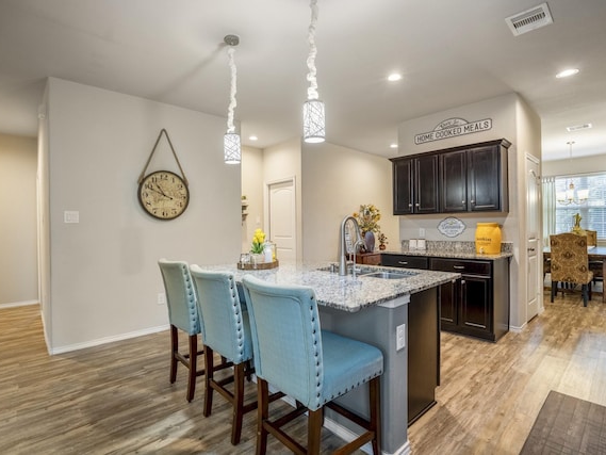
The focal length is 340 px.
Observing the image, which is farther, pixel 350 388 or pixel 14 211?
pixel 14 211

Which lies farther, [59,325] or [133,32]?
[59,325]

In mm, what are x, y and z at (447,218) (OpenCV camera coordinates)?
(1902, -112, 4388)

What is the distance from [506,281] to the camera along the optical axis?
3.73 meters

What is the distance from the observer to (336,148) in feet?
20.2

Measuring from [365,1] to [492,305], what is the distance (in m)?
2.99

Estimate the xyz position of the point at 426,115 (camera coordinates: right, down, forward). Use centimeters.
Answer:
(165, -149, 447)

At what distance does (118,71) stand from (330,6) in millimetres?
2157

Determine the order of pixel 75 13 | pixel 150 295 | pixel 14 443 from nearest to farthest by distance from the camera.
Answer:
1. pixel 14 443
2. pixel 75 13
3. pixel 150 295

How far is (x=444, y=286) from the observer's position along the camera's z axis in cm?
377

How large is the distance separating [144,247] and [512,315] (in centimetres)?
425

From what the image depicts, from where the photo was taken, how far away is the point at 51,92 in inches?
130

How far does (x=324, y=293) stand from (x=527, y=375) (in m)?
2.14

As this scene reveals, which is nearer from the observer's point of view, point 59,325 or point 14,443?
point 14,443

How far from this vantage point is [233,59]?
289cm

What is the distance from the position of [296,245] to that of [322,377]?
421 cm

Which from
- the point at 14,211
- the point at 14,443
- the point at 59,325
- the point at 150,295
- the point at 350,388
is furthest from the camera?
the point at 14,211

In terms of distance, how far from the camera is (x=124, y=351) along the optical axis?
333 centimetres

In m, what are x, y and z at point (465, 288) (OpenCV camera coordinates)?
(1.75, 0.65, 3.58)

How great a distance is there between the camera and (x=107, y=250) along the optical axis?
3620 mm

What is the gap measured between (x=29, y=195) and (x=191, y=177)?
3170mm

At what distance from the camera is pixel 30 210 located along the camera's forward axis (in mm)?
5431

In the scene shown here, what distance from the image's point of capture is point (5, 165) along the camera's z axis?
5231mm
